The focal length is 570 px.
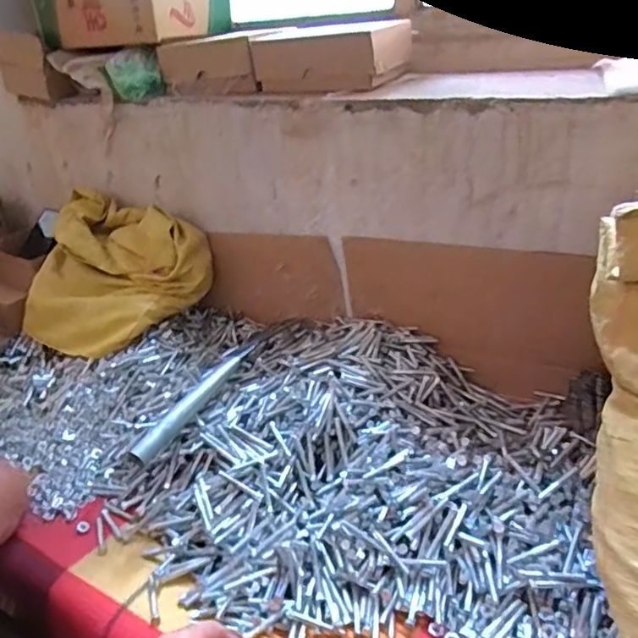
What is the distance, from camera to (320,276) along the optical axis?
2.714 ft

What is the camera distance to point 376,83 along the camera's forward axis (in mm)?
706

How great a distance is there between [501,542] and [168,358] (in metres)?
0.516

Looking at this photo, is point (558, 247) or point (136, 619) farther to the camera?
point (558, 247)

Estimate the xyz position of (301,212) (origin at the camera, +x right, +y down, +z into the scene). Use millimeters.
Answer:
(-24, -148, 794)

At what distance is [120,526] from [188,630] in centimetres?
25.9

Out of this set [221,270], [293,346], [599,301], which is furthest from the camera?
[221,270]

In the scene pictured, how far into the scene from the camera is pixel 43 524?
68.2 cm

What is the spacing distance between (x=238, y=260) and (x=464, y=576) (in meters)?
0.569

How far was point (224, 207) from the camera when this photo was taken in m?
0.854

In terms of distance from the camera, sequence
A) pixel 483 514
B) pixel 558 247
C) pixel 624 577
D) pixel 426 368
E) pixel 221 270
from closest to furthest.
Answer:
pixel 624 577, pixel 483 514, pixel 558 247, pixel 426 368, pixel 221 270

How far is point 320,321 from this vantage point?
85.0 cm

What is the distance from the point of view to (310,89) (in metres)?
0.753

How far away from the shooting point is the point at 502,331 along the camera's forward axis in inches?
28.91

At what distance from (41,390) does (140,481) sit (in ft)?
0.936

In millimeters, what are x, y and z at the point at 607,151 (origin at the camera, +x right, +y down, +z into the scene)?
(288, -168, 570)

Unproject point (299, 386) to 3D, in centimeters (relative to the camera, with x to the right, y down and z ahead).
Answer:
(-2.5, 8.5, 71.7)

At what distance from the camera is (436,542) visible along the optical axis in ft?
1.866

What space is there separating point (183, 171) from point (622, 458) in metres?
0.701

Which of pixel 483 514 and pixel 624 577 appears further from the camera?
pixel 483 514

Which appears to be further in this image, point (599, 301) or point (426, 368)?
point (426, 368)

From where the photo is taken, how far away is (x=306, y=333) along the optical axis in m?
0.860

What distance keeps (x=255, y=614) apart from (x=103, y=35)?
82.5cm
